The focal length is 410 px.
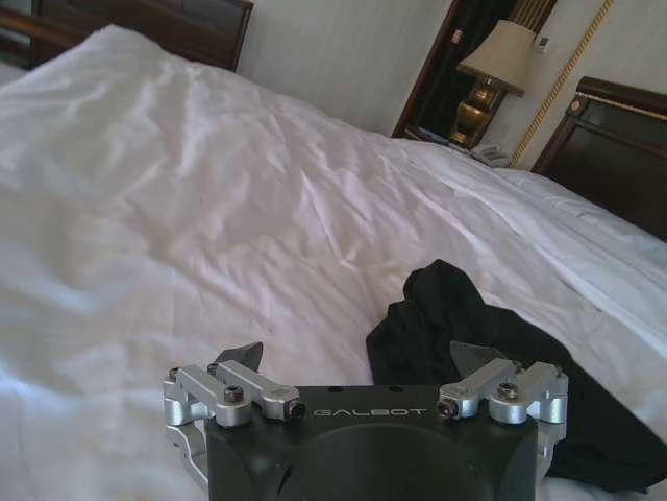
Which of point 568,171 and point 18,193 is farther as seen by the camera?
point 568,171

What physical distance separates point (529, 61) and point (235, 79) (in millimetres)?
2014

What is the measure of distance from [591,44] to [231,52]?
2.114m

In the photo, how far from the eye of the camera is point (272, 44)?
124.44 inches

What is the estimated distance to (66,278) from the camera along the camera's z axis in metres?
0.318

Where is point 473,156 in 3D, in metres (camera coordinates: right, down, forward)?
(0.787, -0.571, 2.335)

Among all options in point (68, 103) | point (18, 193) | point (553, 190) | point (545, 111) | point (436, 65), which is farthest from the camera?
point (436, 65)

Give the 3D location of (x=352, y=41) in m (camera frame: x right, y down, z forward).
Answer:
(0.143, -1.741, 3.315)

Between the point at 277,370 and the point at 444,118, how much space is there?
3.748m

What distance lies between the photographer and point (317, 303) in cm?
42.7

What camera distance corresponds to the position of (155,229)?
0.439 m

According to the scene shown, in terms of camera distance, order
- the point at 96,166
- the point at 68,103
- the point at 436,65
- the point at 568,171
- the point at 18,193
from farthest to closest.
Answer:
the point at 436,65 > the point at 568,171 > the point at 68,103 > the point at 96,166 > the point at 18,193

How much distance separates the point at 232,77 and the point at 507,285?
1111 mm

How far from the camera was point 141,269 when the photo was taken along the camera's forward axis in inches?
14.49

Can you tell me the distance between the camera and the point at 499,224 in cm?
103.7

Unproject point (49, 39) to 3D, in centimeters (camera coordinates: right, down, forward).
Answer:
(-87.3, -66.4, 125.0)

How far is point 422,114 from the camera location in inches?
143.63

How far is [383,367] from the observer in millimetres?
375

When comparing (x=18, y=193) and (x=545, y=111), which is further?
(x=545, y=111)

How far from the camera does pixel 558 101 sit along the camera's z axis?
7.470 ft

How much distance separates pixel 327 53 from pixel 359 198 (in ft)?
9.723

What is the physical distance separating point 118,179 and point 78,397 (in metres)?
0.311

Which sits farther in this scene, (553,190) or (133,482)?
(553,190)
